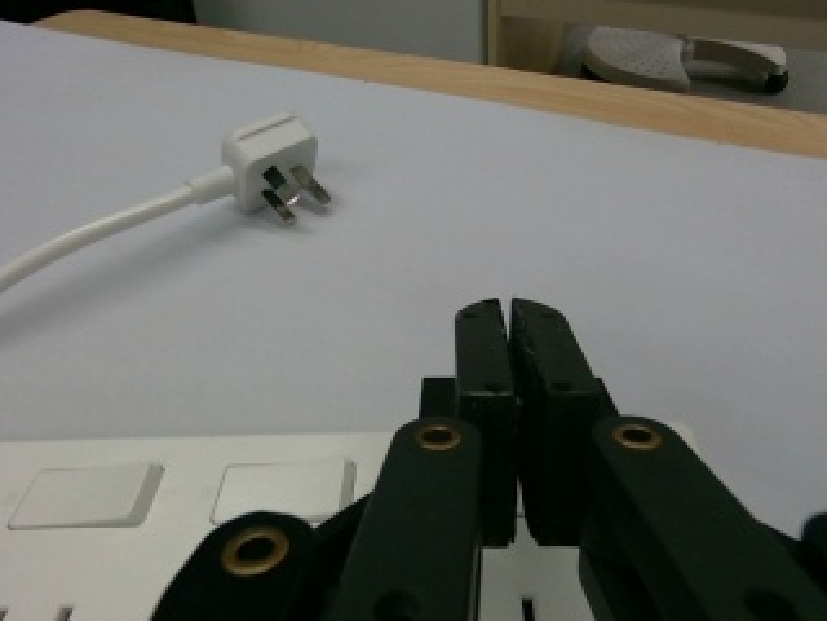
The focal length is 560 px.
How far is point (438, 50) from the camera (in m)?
1.34
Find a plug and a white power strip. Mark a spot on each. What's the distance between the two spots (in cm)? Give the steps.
Plug: at (270, 151), depth ≈ 21.8 cm
White power strip: at (60, 526), depth ≈ 11.6 cm
Offset in the image plane ≈ 10.7 cm
Depth offset = 21.8 - 11.6 = 10.2 cm
Distance = √(offset in the image plane² + depth offset²) = √(10.7² + 10.2²) = 14.8 cm
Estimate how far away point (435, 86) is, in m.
0.36
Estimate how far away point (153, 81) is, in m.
0.35
